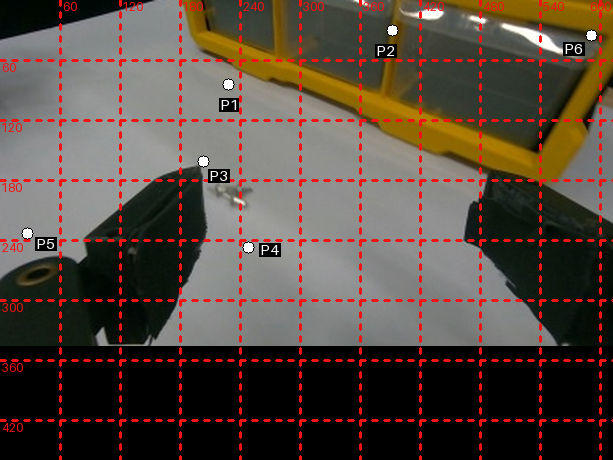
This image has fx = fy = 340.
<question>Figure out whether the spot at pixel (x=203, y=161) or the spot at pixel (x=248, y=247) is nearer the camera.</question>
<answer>spot at pixel (x=248, y=247)</answer>
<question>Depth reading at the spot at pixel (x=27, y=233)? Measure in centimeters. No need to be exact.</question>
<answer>21</answer>
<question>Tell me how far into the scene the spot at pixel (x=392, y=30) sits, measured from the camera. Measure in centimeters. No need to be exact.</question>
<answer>25</answer>
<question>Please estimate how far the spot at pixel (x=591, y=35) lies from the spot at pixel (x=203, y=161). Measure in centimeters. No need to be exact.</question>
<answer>26</answer>
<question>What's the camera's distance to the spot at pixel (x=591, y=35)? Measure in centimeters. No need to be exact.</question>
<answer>18</answer>
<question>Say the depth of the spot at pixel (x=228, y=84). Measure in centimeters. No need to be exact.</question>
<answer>35</answer>
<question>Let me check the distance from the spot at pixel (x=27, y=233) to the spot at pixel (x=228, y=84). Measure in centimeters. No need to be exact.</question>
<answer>21</answer>
